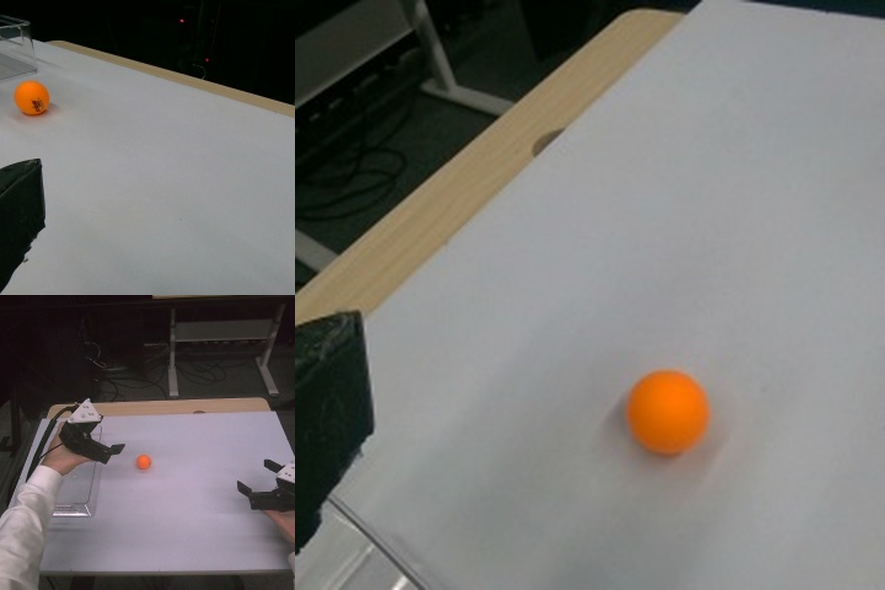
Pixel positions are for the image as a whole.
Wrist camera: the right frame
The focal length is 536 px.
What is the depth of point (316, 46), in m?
1.65
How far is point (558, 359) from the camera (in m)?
0.32
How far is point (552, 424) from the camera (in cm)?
29.9
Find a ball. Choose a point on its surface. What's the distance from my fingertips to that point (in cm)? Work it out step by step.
Where the fingertips would meet: pixel (627, 331), depth ≈ 11.4 cm
Ball: pixel (670, 409), depth ≈ 25.2 cm
Ahead = object depth - fingertip depth = 25.2 - 11.4 = 13.8 cm
Right of the fingertips ≈ 3.2 cm
Down from the fingertips ≈ 4.6 cm
Total distance = √(ahead² + right² + down²) = √(13.8² + 3.2² + 4.6²) = 14.9 cm
